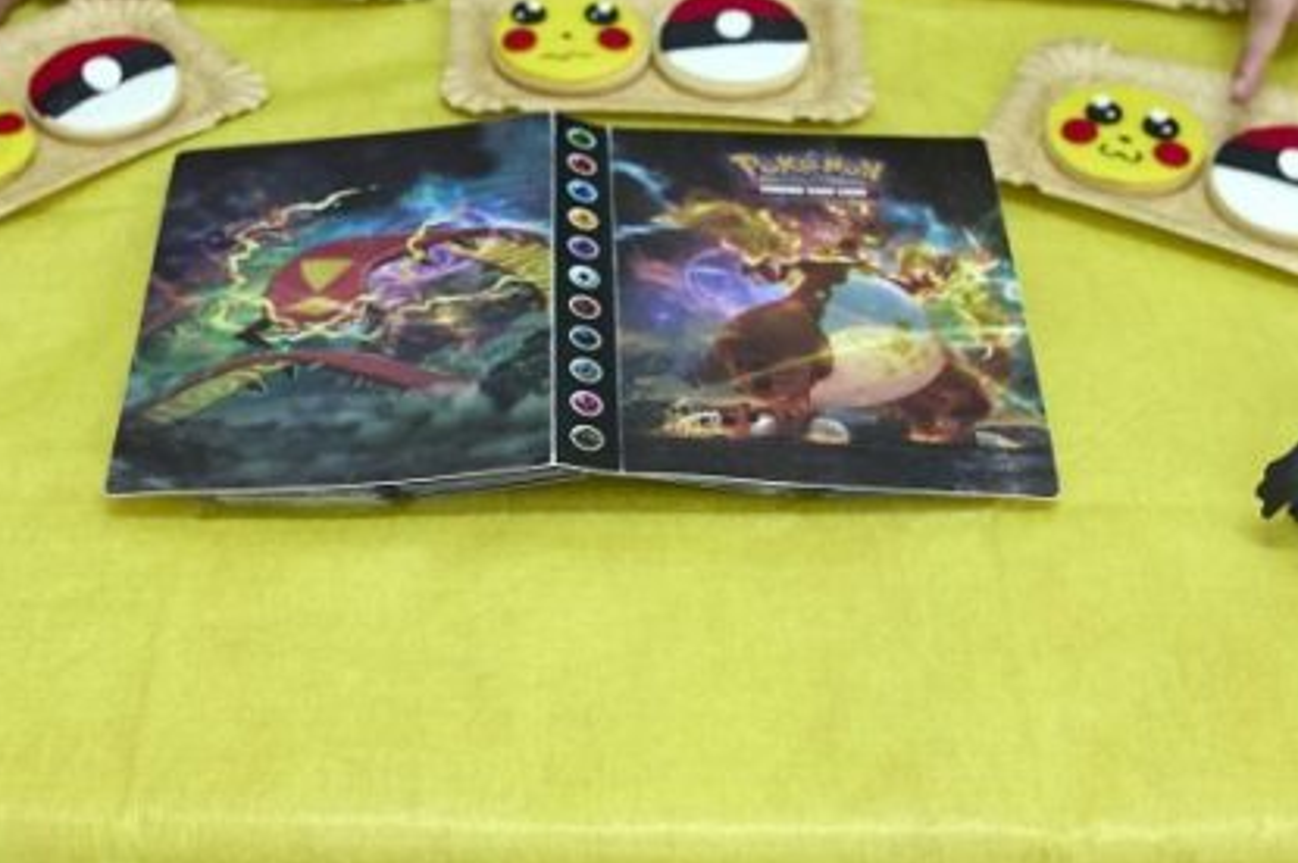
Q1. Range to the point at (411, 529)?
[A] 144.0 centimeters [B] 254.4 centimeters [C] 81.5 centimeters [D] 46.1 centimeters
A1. C

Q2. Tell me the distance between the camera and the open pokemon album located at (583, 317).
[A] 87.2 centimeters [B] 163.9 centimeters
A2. A

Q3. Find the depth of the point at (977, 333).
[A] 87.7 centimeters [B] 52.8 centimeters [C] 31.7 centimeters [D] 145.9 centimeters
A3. A

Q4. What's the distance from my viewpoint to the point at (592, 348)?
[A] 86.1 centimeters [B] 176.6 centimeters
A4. A

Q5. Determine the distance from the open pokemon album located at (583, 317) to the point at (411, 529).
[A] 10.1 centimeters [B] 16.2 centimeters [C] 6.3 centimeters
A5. A

